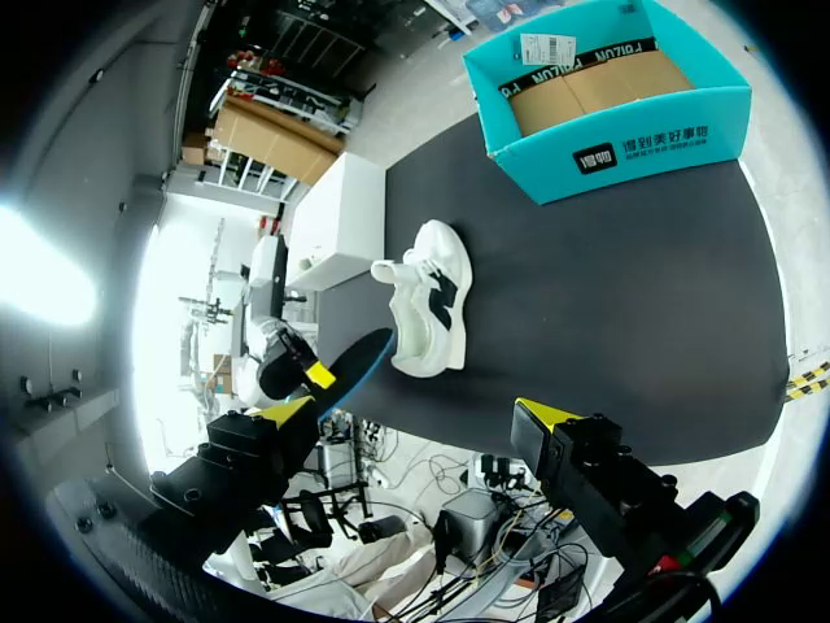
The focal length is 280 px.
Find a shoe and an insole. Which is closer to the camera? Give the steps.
Shoe: pixel (429, 305), depth ~ 43.3 cm
Insole: pixel (353, 364), depth ~ 37.7 cm
Compare the depths: 37.7 < 43.3
Closer: insole
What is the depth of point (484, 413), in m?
0.436
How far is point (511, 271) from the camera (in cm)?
43.1
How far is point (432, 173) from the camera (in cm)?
59.6
